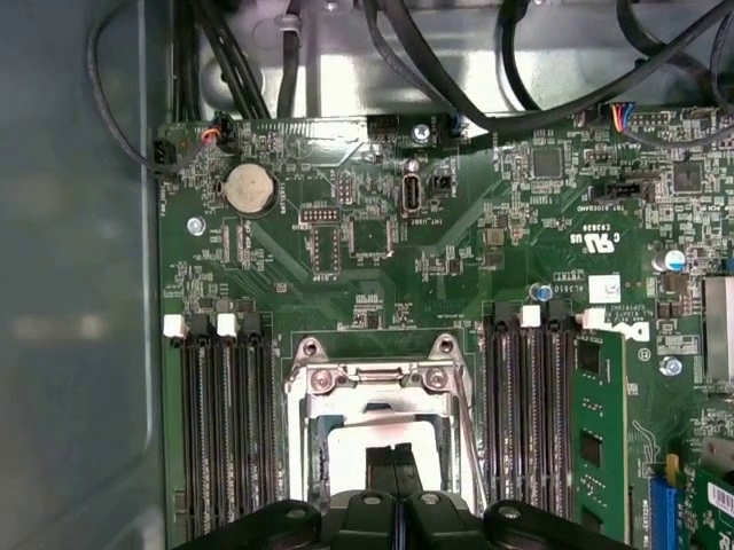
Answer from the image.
- How far off is the spot at pixel (632, 375) from whoever took this picture?
- about 18.6 cm
- depth of the spot at pixel (123, 205)
- about 16.8 cm
- How far does the spot at pixel (470, 421) sit from the spot at pixel (270, 518)?
- about 10.6 cm
- Roughly how far is the spot at pixel (615, 435) from the spot at pixel (632, 375) in the actual scene?
- about 4.0 cm
- Tell me which of the spot at pixel (34, 311) and the spot at pixel (615, 435) is more distant from the lens.
- the spot at pixel (615, 435)
